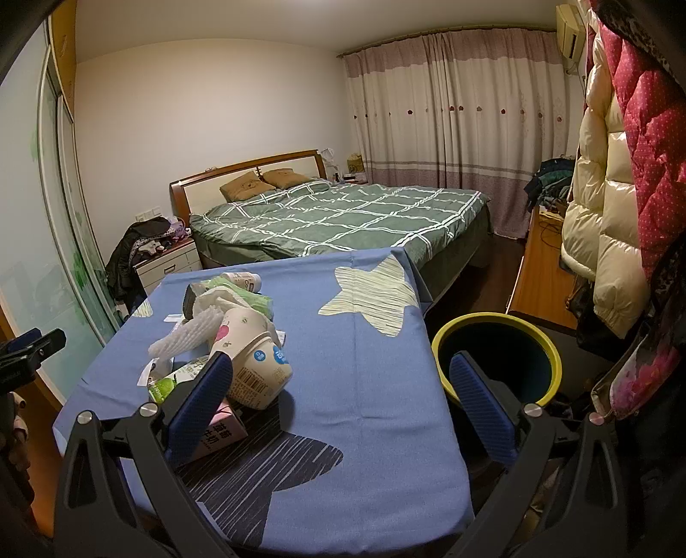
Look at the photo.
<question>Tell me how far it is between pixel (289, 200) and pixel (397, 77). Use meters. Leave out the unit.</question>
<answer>2.19</answer>
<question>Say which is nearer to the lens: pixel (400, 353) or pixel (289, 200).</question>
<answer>pixel (400, 353)</answer>
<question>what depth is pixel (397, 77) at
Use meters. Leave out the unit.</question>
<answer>2.52</answer>
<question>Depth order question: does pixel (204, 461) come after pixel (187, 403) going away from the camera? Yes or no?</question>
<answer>Yes.</answer>
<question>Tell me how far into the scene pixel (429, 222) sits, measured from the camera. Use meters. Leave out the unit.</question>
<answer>1.33</answer>
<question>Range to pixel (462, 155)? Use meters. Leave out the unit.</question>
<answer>2.52</answer>
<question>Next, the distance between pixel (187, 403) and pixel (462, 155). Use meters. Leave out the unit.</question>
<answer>3.20</answer>
